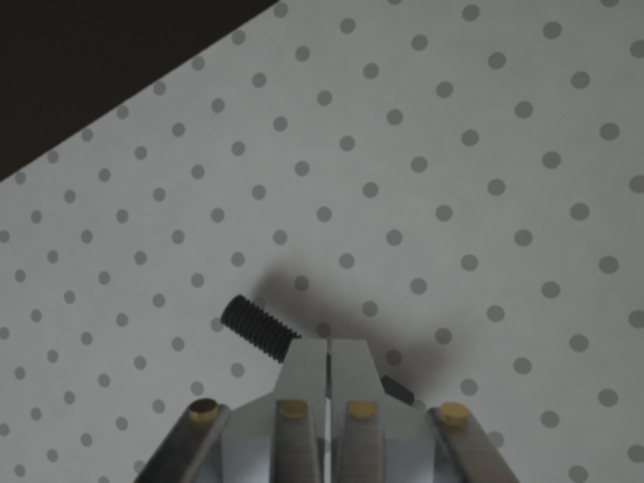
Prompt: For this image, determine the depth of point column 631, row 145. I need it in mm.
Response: Somewhere near 231 mm.

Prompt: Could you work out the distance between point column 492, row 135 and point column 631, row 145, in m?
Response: Around 0.065 m.

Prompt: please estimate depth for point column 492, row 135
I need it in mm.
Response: I'd say 246 mm.

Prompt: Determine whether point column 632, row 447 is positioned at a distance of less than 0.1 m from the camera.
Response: no

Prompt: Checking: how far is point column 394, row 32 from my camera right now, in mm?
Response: Roughly 258 mm.

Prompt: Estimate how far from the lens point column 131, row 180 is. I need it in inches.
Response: That's 11.7 in.

